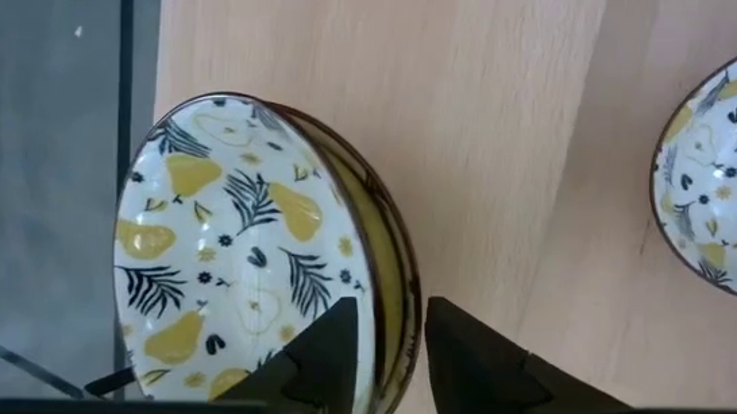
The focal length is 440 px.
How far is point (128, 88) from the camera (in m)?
1.506
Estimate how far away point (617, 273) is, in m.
0.272
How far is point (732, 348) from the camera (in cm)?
25.2
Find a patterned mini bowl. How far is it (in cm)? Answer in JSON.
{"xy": [716, 170], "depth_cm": 23.5}
